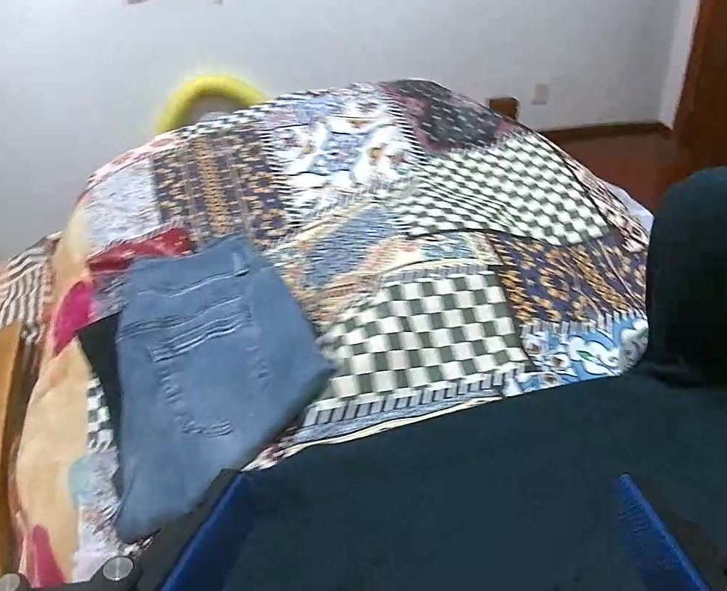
Query: The patchwork quilt at 431,229 is less than 30 in from camera, true?
Result: Yes.
Query: Pixel 688,589 is less than 4 in from camera, true?
Result: Yes.
Query: Pixel 585,53 is less than 150 in from camera, true?
Result: Yes.
Query: Pixel 464,323 is less than 20 in from camera, true?
Result: Yes.
Query: Pixel 515,445 is less than 5 in from camera, true?
Result: No.
Query: Pixel 340,221 is less than 30 in from camera, true?
Result: Yes.
Query: am i right that pixel 367,526 is further from camera than pixel 721,78
Result: No.
Query: The patchwork quilt at 431,229 is how far from pixel 515,445?
Result: Roughly 9.7 in.
